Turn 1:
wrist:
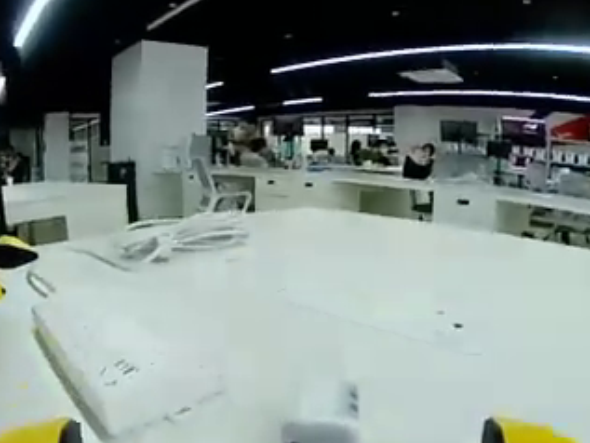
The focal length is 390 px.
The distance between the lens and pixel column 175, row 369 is 22 cm.
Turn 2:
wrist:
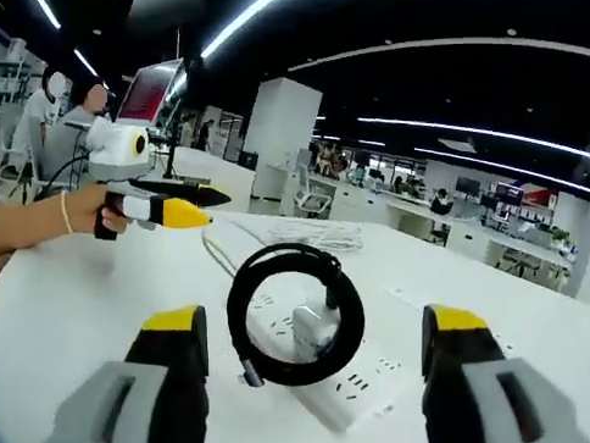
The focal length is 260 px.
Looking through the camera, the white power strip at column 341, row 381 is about 18 cm away.
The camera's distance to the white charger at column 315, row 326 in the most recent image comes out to 18 cm.
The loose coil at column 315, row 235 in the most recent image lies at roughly 55 cm from the camera.
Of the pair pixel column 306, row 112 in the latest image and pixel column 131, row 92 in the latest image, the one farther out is pixel column 306, row 112 in the latest image.
